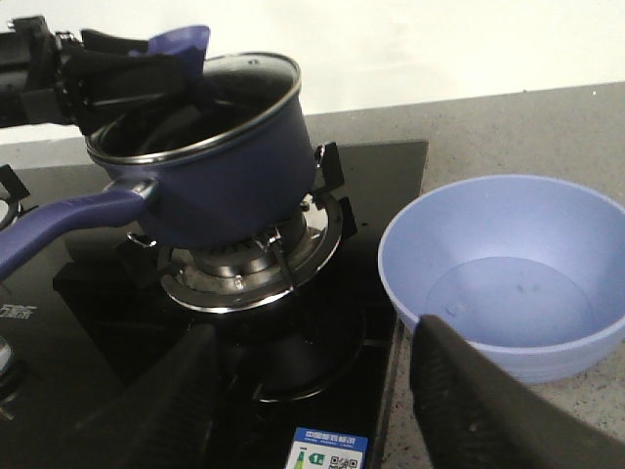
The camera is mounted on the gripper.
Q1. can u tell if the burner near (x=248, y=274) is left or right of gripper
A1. Left.

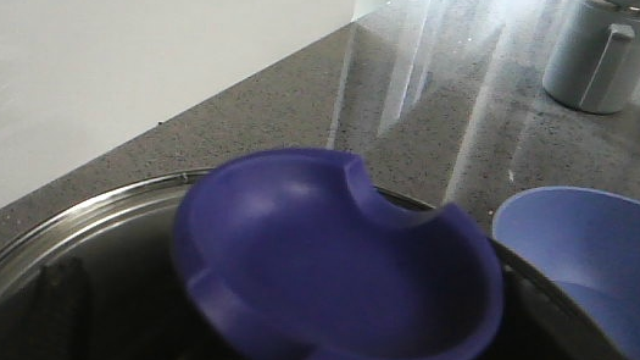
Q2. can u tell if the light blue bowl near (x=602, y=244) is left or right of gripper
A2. Right.

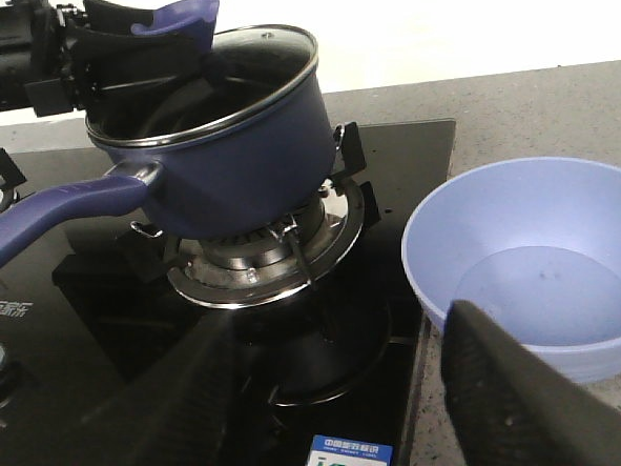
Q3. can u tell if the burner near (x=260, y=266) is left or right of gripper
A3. Left.

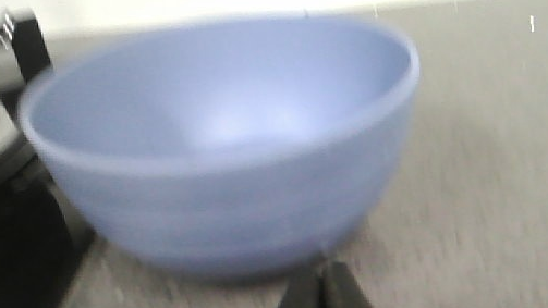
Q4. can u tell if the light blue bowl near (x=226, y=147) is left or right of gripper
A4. Left.

